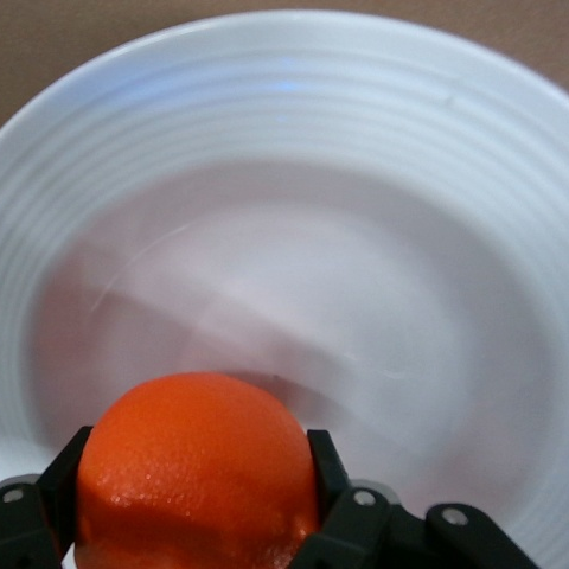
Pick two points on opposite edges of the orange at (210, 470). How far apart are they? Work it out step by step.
Real size ≈ 6.3 cm
Opposite edges: (78, 470), (313, 470)
Size in pixels = 313 - 78 = 235 px
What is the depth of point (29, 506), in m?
0.107
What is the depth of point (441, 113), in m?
0.112
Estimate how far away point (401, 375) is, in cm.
14.7
